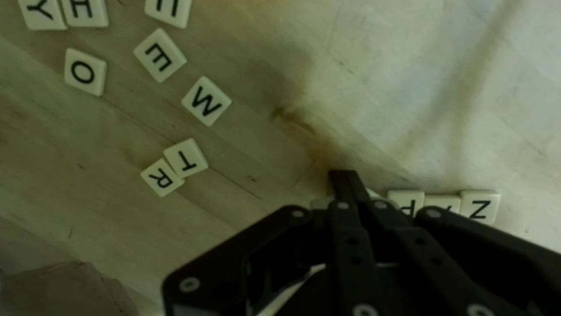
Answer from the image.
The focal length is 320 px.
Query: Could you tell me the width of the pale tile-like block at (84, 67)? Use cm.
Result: 2.1 centimetres
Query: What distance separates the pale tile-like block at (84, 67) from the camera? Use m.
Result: 0.159 metres
